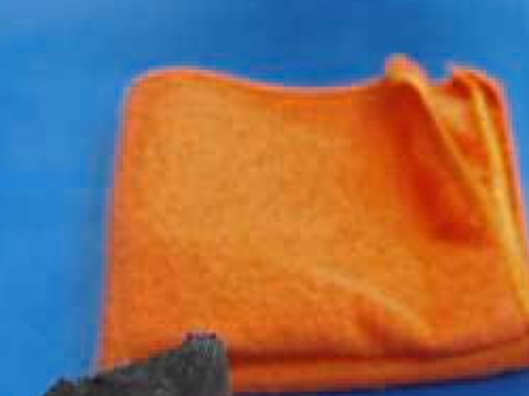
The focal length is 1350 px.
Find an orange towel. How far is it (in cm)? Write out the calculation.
Position in the image: (335, 229)
Opposite edges: (110, 237), (522, 215)
Span in pixels = sqrt((522 - 110)**2 + (237 - 215)**2) = 413 px
Real span ~ 14.2 cm
Distance from the camera = focal length * real span / span in pixels = 1350 * 14.2 / 413 = 46.4 cm
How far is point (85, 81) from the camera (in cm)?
54.9
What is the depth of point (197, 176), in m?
0.48
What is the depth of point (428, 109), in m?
0.48
